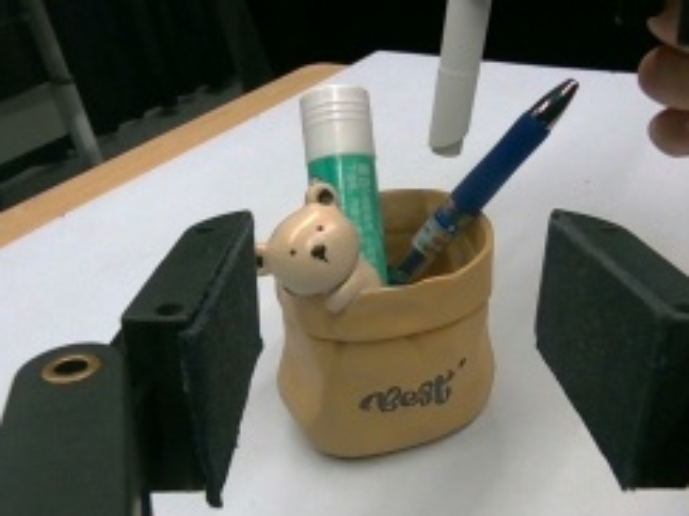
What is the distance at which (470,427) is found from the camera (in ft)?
0.779

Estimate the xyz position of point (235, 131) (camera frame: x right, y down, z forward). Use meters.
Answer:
(-0.093, -0.109, 0.538)

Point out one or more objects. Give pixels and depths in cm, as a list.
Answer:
- green glue stick (345, 173): 21.8 cm
- blue pen (481, 187): 21.0 cm

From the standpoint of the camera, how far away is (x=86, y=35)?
2.207m

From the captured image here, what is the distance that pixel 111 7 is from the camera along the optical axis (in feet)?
7.373

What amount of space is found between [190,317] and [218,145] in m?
0.453

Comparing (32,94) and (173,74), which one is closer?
(32,94)

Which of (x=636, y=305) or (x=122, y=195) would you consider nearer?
(x=636, y=305)

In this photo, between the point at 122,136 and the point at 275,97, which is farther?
the point at 122,136

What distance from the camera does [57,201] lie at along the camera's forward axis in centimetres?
50.1

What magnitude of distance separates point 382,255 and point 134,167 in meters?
0.380

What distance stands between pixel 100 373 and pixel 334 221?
0.115m

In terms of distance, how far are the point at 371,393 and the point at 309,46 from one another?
4.531 ft

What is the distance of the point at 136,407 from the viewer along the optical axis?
77 mm

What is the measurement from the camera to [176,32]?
2.476 metres

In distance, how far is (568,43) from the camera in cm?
94.6

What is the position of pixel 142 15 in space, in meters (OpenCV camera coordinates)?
(-0.752, -0.905, 2.347)

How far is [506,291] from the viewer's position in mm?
306
